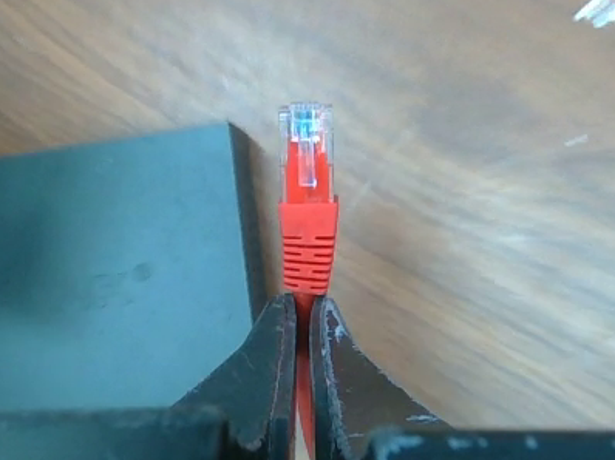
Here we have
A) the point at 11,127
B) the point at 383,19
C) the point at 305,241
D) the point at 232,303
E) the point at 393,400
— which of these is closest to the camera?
the point at 393,400

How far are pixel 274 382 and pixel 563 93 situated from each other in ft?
0.535

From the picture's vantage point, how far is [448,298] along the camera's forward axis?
212 mm

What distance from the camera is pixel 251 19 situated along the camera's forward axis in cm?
22.4

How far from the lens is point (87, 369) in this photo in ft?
0.668

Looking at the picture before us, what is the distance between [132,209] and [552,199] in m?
0.142

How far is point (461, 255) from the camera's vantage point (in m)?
0.211

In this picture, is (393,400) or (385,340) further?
(385,340)

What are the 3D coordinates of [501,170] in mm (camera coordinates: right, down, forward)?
(67, -20, 210)

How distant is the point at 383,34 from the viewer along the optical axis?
217 mm

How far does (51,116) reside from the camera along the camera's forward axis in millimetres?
235

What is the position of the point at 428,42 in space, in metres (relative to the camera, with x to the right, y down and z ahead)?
(0.043, -0.066, 0.215)

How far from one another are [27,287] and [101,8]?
0.109m

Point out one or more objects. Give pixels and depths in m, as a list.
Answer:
- red plug [305,189]: 0.134 m

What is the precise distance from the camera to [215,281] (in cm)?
19.7

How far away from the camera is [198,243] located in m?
0.199

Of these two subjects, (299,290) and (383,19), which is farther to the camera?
(383,19)

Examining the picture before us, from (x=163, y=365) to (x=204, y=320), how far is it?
0.021 m
